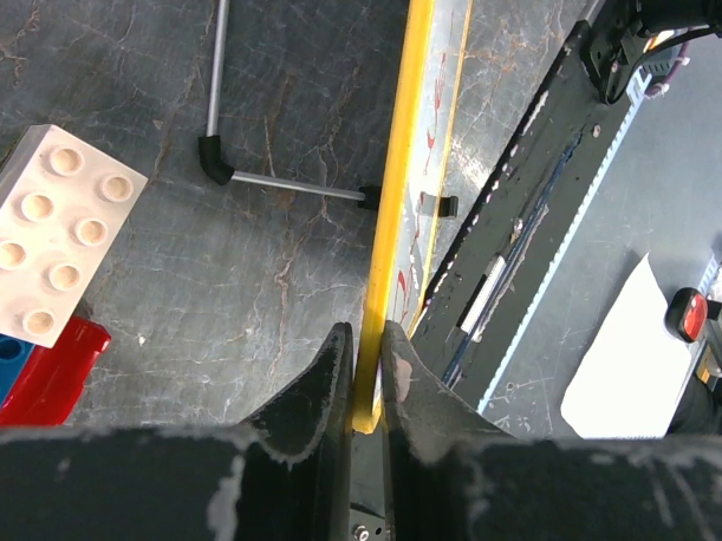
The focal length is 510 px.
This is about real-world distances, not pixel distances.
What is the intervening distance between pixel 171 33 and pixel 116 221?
11.7 centimetres

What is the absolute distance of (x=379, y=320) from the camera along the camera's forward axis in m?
0.130

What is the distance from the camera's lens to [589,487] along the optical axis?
3.2 centimetres

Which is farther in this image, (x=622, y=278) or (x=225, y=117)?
(x=622, y=278)

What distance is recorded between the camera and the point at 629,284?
0.567m

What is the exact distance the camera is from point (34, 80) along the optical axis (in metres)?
0.210

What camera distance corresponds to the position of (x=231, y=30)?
9.97 inches

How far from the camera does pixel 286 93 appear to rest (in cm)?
27.8

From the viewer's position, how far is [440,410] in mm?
84

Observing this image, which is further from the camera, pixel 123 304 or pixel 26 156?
pixel 123 304

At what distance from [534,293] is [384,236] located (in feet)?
1.191

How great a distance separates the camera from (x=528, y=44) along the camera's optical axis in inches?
15.32

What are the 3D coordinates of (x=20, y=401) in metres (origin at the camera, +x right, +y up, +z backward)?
(-0.135, -0.052, -0.204)

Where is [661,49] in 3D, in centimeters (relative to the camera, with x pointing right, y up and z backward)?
(28.4, 21.0, -47.2)

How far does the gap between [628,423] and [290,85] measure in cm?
60.2

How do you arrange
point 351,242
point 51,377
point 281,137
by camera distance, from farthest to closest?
point 351,242 > point 281,137 > point 51,377

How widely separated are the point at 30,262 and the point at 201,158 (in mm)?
115

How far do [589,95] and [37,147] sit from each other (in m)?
0.438

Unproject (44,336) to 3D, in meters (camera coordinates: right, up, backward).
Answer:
(-0.099, -0.021, -0.161)

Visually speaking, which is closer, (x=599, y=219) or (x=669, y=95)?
(x=599, y=219)

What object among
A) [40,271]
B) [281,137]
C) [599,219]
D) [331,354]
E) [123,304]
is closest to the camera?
[331,354]

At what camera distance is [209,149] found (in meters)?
0.256

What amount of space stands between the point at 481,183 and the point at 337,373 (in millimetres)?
314
